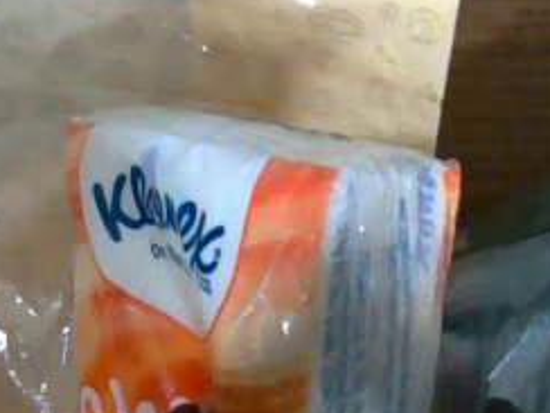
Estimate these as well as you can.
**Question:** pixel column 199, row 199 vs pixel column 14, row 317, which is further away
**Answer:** Pixel column 14, row 317.

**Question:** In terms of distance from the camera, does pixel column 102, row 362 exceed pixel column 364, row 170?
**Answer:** Yep.

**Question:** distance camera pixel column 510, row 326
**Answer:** 4.0 inches.

